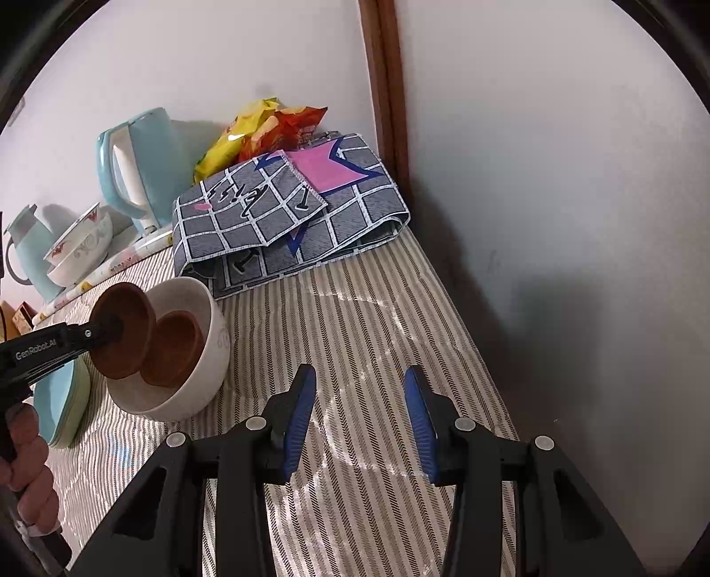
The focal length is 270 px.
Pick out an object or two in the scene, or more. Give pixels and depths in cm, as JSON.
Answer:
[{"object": "white bowl", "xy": [213, 350], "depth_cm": 16.0}]

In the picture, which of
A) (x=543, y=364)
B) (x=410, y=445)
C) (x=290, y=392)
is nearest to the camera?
(x=290, y=392)

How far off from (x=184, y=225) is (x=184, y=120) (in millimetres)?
310

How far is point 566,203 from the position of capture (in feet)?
0.590

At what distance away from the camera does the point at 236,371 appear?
20.5 centimetres

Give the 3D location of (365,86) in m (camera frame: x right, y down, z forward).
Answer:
(0.010, -0.420, 0.409)

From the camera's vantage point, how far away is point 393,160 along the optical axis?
0.512m

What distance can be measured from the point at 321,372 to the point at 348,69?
0.520 metres

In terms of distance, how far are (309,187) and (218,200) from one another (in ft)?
0.388

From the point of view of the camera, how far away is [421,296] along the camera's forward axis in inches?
9.17

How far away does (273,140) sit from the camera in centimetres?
29.2

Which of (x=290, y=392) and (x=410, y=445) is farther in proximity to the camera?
(x=410, y=445)

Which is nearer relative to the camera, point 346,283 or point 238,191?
point 346,283

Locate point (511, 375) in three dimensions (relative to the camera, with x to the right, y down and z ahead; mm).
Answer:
(228, 111, 358)

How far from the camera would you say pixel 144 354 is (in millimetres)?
150

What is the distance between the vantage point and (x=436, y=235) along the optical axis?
496 millimetres

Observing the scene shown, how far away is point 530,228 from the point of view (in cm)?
24.5

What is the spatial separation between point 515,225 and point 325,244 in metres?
0.215
